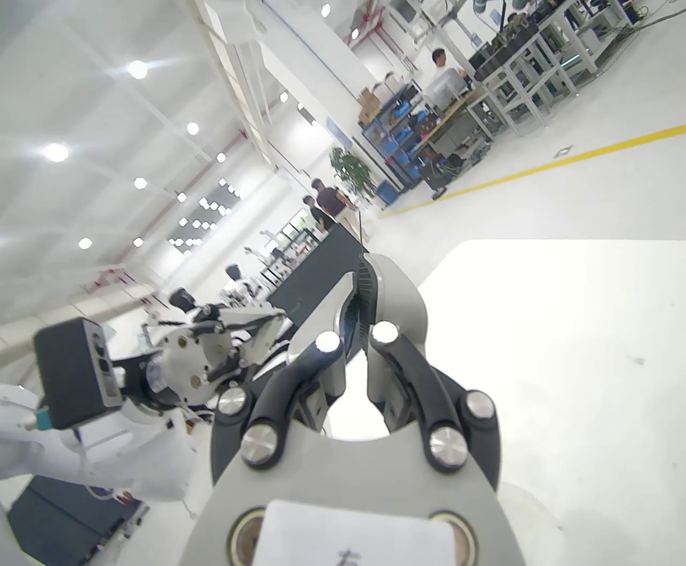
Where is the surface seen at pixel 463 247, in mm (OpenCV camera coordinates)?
(305, -64, 721)

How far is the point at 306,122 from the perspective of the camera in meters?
6.349

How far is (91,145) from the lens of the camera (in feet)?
11.856

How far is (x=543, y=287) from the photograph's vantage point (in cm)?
43.1

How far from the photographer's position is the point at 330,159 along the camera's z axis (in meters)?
6.140

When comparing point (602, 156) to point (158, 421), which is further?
point (602, 156)

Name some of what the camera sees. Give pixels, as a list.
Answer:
- strip (360, 227)

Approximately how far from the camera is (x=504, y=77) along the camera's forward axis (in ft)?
9.567

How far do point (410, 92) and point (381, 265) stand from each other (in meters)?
5.943

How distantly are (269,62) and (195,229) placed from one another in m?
4.243

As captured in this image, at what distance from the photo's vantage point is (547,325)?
378 millimetres

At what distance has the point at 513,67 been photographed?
9.128 ft

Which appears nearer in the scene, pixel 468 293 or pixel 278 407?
pixel 278 407

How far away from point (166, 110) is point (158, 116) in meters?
0.238

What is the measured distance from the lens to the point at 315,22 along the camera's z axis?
4.540 meters

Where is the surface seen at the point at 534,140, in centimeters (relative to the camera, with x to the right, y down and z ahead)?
(191.9, -140.4, 271.5)

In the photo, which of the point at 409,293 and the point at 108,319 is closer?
the point at 409,293

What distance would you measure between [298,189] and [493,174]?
16.432 feet
